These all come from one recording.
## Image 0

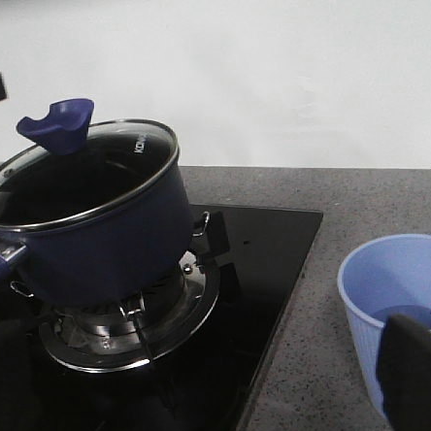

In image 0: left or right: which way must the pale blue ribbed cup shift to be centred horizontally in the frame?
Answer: Left.
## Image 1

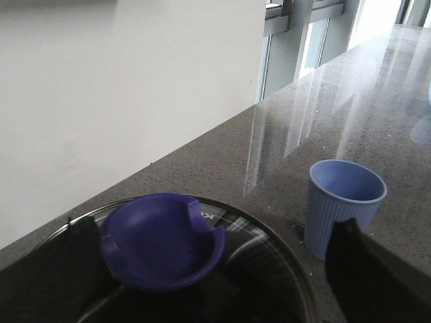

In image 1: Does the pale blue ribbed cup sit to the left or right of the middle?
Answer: Right.
